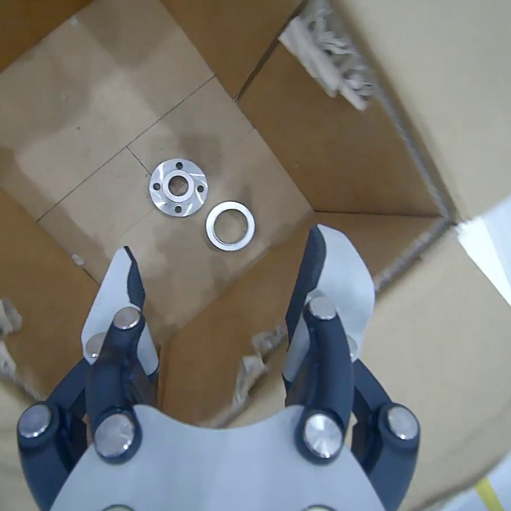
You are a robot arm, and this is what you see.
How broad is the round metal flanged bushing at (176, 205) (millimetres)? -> 57 mm.
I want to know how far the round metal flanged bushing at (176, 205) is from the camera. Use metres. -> 0.280 m.
